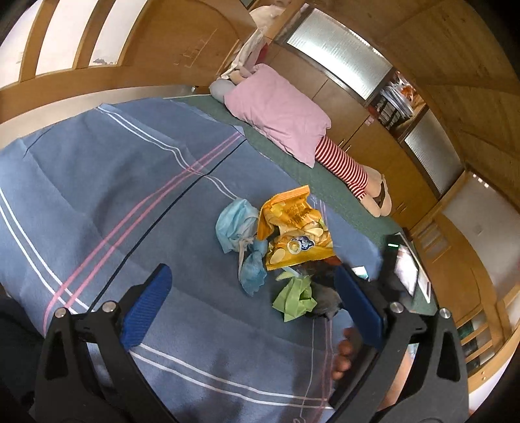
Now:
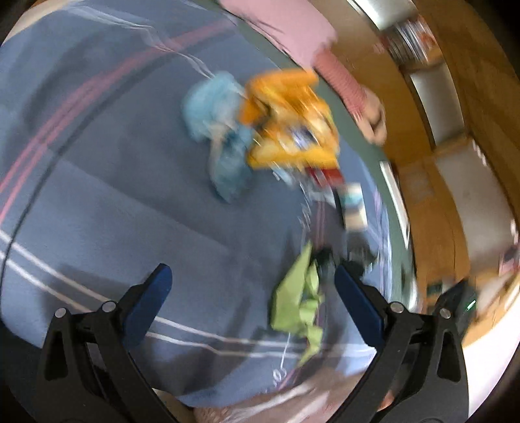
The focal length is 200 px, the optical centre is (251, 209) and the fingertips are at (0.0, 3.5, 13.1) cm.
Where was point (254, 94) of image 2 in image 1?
[265, 216]
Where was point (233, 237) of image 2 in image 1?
[257, 320]
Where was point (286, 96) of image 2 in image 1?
[288, 212]
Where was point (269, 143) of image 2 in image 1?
[278, 250]
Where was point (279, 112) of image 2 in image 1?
[282, 229]
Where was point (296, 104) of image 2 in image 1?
[295, 218]
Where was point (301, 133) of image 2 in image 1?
[301, 239]
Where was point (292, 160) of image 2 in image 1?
[298, 259]
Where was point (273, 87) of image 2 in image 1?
[277, 207]
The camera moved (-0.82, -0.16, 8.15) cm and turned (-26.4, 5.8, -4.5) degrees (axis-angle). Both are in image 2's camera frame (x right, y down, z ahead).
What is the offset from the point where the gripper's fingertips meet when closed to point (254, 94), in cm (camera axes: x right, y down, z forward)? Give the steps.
In image 1: (265, 216)
Lens distortion: too large to triangulate
Depth by eye ≈ 18.1 cm
Right of the camera ≈ 0.3 cm
Down from the camera ≈ -11.7 cm
From the fingertips = (right, down, depth) − fingertips = (0.3, -11.7, 18.1) − (0.0, 3.5, 13.1) = (0.3, -15.2, 5.0) cm
Between the fingers? no
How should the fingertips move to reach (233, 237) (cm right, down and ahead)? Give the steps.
In image 1: (257, 320)
Lens distortion: too large to triangulate
Depth by eye ≈ 18.8 cm
Right of the camera = (x − centre x) × depth ÷ focal length = (233 − 251) × 18.8 ÷ 200 = -1.7 cm
Down from the camera = (y − centre y) × depth ÷ focal length = (237 − 209) × 18.8 ÷ 200 = 2.6 cm
From the fingertips = (right, down, depth) − fingertips = (-1.7, 2.6, 18.8) − (0.0, 3.5, 13.1) = (-1.7, -0.9, 5.7) cm
Between the fingers? no
